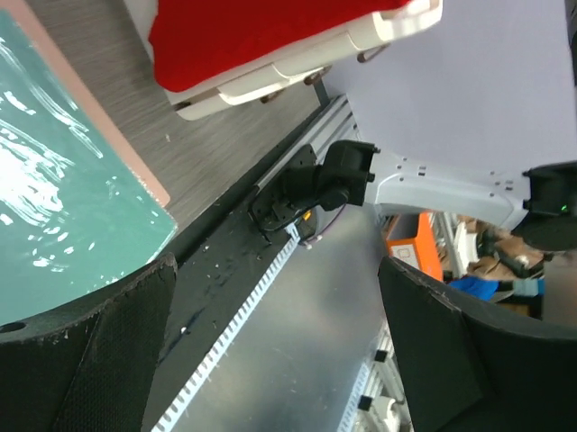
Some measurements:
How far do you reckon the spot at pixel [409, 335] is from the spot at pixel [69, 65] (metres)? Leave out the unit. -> 0.367
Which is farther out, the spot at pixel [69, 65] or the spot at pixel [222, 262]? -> spot at pixel [222, 262]
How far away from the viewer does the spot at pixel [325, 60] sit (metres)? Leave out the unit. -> 0.308
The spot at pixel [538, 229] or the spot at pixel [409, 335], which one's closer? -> spot at pixel [409, 335]
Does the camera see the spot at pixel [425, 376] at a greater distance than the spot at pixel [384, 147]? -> No.
